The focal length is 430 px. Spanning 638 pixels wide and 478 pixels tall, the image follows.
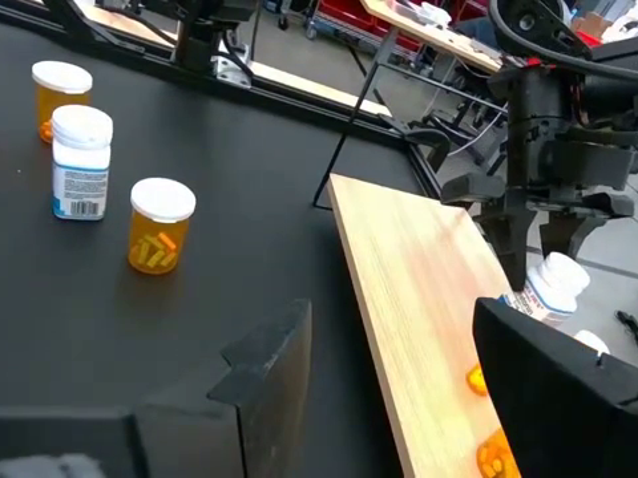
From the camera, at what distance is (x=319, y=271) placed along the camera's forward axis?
1.413 ft

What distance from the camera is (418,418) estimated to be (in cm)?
28.4

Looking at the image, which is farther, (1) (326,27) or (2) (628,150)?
(1) (326,27)

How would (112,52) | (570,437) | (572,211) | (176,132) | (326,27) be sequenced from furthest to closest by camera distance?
(326,27), (112,52), (176,132), (572,211), (570,437)

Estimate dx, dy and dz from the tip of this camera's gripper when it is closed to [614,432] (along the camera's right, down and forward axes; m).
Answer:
(0.021, 0.007, -0.053)

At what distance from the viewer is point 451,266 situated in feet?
1.437

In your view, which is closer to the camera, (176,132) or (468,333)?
(468,333)

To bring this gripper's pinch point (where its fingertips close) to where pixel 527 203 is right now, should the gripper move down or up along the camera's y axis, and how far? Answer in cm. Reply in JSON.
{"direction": "up", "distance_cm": 5.0}

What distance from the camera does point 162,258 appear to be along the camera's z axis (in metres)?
0.347

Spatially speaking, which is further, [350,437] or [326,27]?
[326,27]

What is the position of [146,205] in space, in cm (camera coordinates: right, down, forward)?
(-12.3, -2.4, 31.9)

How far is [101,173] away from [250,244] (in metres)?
0.140

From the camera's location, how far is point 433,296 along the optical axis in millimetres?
390

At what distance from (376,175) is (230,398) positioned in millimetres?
589

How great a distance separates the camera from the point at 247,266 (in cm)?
40.1

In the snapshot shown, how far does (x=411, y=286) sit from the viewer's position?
0.390 meters

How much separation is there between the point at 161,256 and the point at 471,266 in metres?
0.306

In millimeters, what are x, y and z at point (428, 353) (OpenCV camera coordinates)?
(87, 91, 333)

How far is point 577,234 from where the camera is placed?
0.383m

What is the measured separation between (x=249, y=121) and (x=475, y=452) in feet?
1.611

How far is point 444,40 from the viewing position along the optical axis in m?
2.432

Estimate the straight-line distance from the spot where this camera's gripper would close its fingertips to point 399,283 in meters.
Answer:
0.284

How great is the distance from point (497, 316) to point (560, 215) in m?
0.358

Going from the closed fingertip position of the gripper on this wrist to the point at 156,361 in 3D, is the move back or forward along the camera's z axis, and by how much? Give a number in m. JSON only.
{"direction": "forward", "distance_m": 0.195}

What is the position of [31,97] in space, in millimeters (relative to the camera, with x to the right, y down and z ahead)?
(-299, -147, 469)

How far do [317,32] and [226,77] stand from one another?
3780 millimetres

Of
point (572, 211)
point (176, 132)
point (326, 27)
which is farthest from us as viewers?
point (326, 27)
